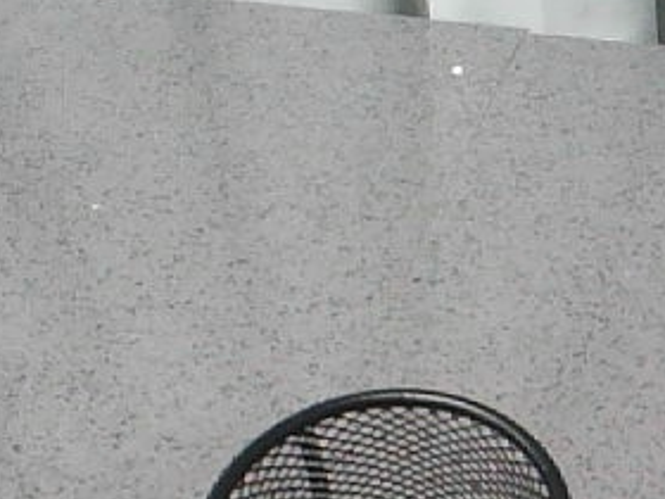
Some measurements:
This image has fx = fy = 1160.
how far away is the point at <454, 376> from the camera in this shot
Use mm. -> about 438 mm
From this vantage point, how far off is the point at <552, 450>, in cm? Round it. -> about 40 cm
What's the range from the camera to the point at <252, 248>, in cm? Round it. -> about 52 cm
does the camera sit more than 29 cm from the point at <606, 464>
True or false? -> true
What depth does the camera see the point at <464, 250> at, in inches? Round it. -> about 20 in
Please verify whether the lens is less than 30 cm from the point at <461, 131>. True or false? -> false
